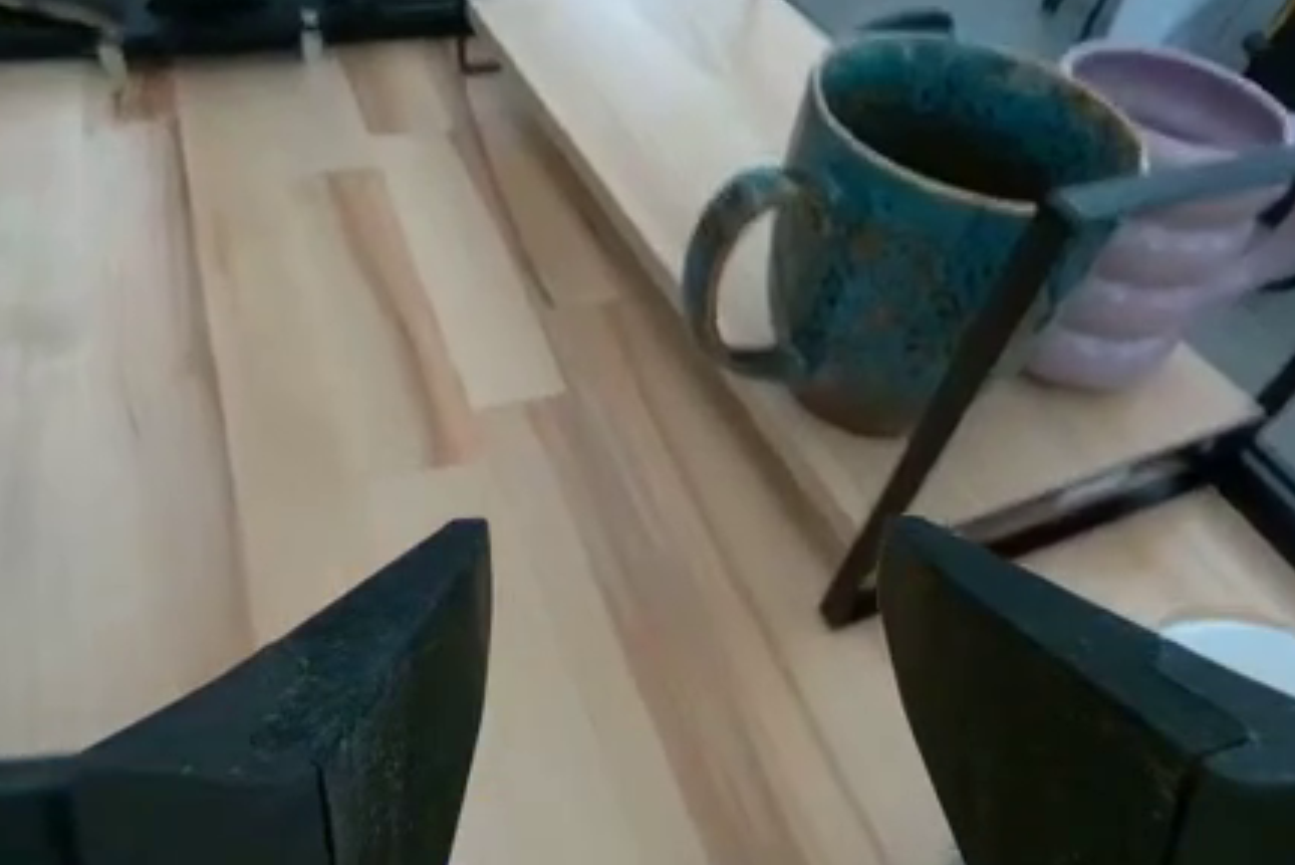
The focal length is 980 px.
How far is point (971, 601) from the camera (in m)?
0.084
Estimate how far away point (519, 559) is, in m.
0.347
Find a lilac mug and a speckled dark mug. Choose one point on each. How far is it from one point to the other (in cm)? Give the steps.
Lilac mug: at (1197, 254), depth ~ 32.8 cm
Speckled dark mug: at (950, 128), depth ~ 33.5 cm
Difference across the image ~ 9.3 cm
Depth difference = 33.5 - 32.8 = 0.7 cm
Total distance = sqrt(difference across the image**2 + depth difference**2) = sqrt(9.3**2 + 0.7**2) = 9.3 cm
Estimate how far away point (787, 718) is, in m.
0.318
